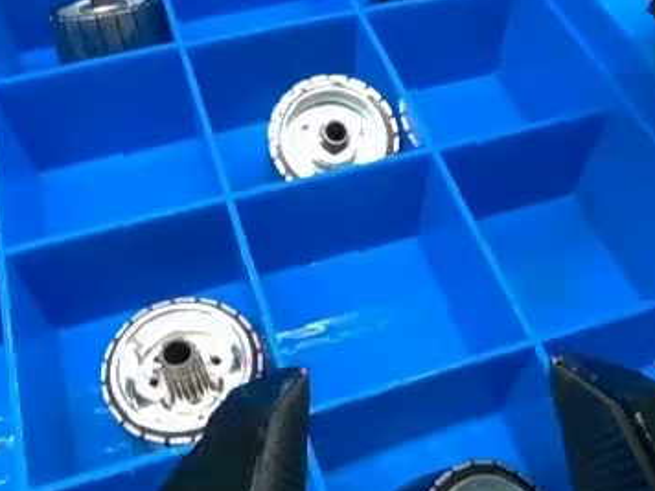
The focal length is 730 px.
The estimated depth of the point at (45, 464) from the camera is 147 mm.
The z-distance from the camera to the point at (374, 249) is 209 mm.
Going straight from the point at (354, 227) to the point at (604, 291) covers 72 mm.
